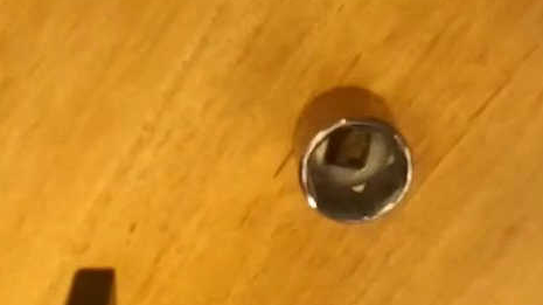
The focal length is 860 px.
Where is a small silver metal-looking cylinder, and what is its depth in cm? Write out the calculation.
Pixel: (354, 156)
Endpoints: (344, 88), (363, 221)
Apparent size = sqrt((363 - 344)^2 + (221 - 88)^2) = 134 px
Actual size: about 3.6 cm
Depth = focal length * actual size / apparent size = 860 * 3.6 / 134 = 23.1 cm
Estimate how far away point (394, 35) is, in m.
0.222
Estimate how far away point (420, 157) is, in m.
0.234
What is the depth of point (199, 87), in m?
0.230
